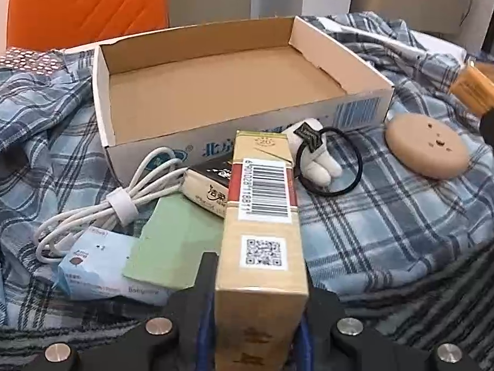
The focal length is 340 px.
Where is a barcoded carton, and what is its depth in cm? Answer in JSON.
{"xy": [260, 276], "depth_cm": 7.8}
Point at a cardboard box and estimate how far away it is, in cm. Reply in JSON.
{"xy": [181, 89], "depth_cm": 31.5}
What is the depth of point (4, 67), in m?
0.30
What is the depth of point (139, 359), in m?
0.06
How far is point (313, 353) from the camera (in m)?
0.07
